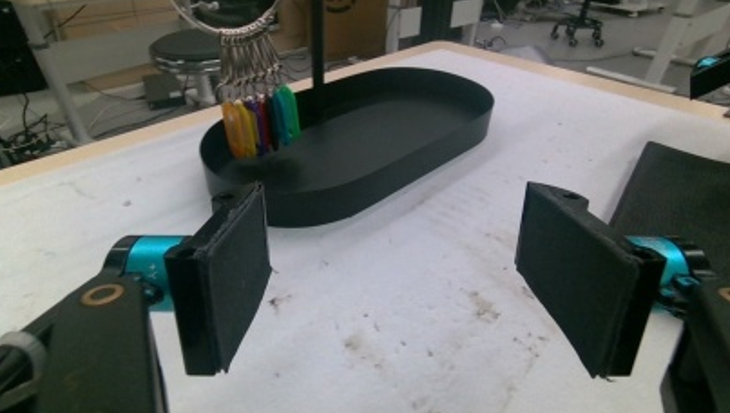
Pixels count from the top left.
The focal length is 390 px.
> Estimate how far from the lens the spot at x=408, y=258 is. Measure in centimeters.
Estimated at 25.0cm.
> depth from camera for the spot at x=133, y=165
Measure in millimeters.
About 334mm.
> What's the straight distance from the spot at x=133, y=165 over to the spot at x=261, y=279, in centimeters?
I'd say 29.6cm.
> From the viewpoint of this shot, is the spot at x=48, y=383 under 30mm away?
No.
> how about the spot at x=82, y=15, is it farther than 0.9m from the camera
Yes.
